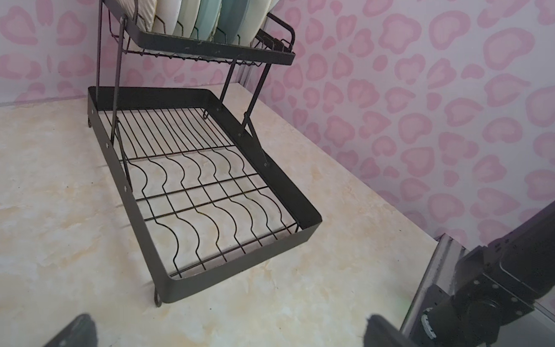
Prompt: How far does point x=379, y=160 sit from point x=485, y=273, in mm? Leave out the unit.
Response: 437

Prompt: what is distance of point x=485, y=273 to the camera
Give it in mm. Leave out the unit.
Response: 412

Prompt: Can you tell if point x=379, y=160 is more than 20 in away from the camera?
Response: Yes.

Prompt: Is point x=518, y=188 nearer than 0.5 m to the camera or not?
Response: No.

